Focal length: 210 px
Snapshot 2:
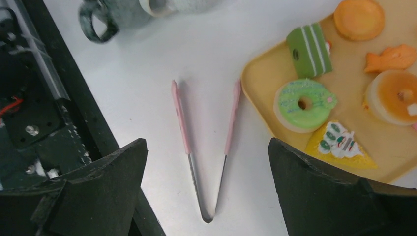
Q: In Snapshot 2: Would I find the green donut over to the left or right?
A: right
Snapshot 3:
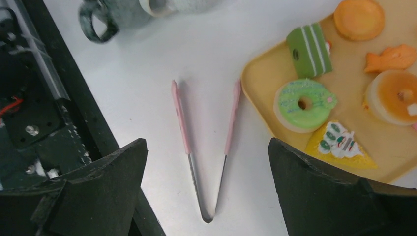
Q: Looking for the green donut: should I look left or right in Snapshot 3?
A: right
